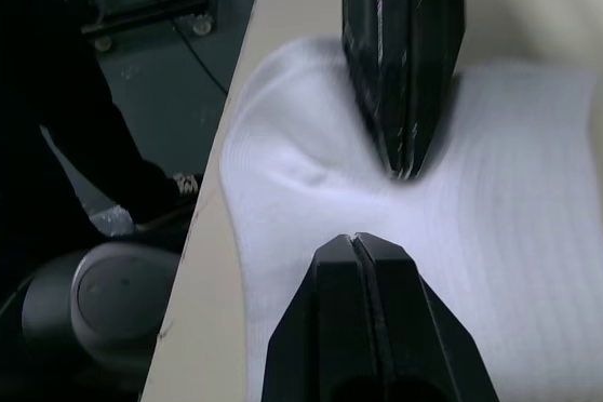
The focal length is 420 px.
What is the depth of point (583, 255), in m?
0.102
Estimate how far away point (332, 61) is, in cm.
13.5
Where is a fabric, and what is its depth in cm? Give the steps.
Pixel: (496, 222)
Opposite edges: (238, 244), (599, 206)
Size in pixels = sqrt((599 - 238)^2 + (244 - 206)^2) = 363 px
Physical size: about 10.1 cm
Distance = focal length * physical size / size in pixels = 420 * 10.1 / 363 = 11.7 cm
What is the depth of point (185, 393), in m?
0.109
